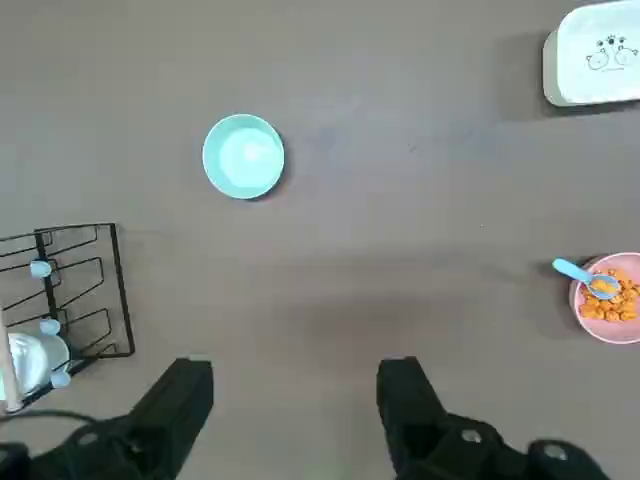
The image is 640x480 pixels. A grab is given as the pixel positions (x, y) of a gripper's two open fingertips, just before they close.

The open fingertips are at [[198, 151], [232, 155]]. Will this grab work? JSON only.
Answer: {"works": true}

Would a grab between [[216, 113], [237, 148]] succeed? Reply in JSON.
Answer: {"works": true}

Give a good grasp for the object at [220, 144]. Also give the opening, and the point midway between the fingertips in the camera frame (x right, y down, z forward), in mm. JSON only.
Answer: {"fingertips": [[252, 135], [258, 111]], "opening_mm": 35, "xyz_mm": [-101, -181, 578]}

